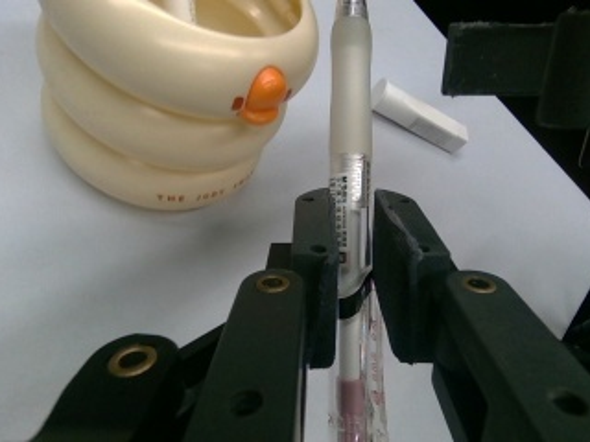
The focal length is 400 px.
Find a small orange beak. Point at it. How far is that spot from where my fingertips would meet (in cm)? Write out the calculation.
Where the fingertips would meet: pixel (360, 244), depth ≈ 11.2 cm
Small orange beak: pixel (268, 93), depth ≈ 13.6 cm
Forward = object depth − fingertip depth = 13.6 − 11.2 = 2.4 cm
Right of the fingertips ≈ -2.9 cm
Down from the fingertips ≈ -5.0 cm
Distance = √(forward² + right² + down²) = √(2.4² + (-2.9)² + (-5.0)²) = 6.3 cm
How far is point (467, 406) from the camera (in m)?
0.067
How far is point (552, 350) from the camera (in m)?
0.058
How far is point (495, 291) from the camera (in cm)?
7.2
